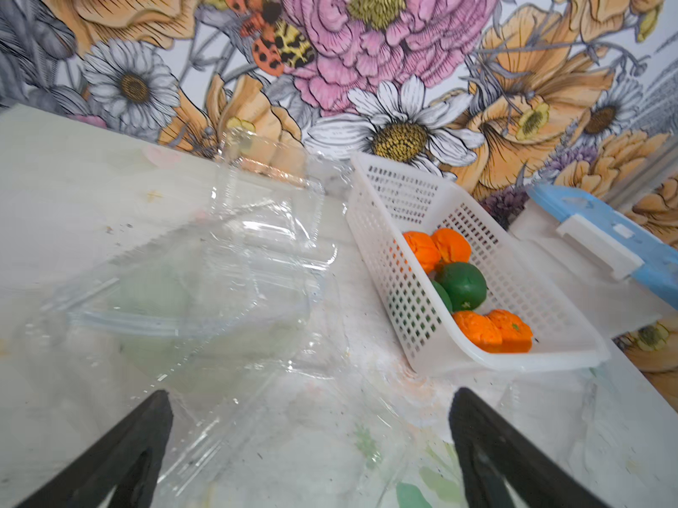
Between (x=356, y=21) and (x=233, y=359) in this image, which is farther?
(x=356, y=21)

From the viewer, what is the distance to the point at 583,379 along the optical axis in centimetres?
48.2

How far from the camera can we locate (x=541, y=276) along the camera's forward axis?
0.454 m

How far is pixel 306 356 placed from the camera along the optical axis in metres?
0.292

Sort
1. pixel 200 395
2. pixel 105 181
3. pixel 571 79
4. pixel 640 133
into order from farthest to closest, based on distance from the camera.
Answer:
1. pixel 640 133
2. pixel 571 79
3. pixel 105 181
4. pixel 200 395

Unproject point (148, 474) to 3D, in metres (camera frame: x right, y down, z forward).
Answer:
(-0.055, 0.060, 0.080)

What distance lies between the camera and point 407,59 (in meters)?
0.447

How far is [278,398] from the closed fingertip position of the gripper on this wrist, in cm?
17.9

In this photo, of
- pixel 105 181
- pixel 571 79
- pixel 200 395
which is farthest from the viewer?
pixel 571 79

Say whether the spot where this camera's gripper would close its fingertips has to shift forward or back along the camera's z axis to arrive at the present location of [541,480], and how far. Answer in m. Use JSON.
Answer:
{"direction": "back", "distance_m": 0.030}

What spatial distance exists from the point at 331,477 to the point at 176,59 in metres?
0.510

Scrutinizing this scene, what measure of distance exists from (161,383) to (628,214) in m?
0.956

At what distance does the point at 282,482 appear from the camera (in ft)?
0.706

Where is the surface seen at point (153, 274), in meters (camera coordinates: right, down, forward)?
(-0.189, 0.019, 0.274)

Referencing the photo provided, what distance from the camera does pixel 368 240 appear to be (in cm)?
42.9

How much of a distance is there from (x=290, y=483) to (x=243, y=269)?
199 millimetres

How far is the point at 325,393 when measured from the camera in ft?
0.907

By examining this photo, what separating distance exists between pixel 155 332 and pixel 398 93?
47.2cm

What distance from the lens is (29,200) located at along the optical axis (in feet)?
0.874

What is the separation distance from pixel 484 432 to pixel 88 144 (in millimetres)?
504

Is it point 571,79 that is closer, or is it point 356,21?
point 356,21

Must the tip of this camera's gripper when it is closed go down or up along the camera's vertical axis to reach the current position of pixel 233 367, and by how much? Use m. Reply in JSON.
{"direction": "down", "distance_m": 0.048}

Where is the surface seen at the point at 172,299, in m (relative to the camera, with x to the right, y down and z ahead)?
(-0.163, 0.042, 0.266)

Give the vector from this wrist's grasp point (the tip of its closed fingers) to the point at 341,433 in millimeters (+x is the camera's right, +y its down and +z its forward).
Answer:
(9, 102, 163)

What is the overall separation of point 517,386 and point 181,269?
44.3cm

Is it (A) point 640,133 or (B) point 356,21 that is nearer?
(B) point 356,21

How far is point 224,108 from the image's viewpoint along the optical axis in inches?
17.27
